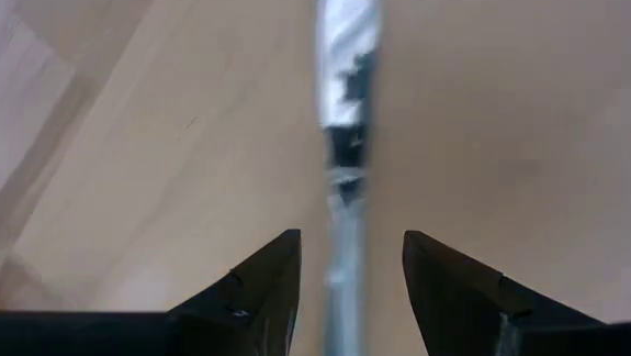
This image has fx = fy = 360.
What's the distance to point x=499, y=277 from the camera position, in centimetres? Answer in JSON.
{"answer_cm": 7.2}
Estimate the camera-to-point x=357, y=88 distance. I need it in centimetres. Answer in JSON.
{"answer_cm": 12.8}
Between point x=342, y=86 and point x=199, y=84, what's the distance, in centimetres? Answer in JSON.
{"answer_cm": 5.6}
